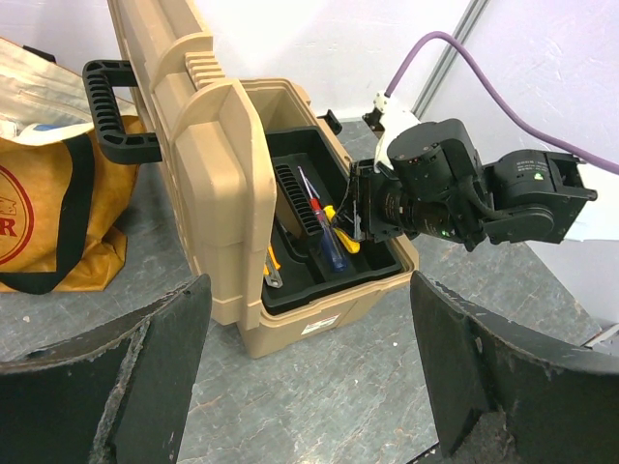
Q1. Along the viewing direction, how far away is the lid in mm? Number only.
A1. 228

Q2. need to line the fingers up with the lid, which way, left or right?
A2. left

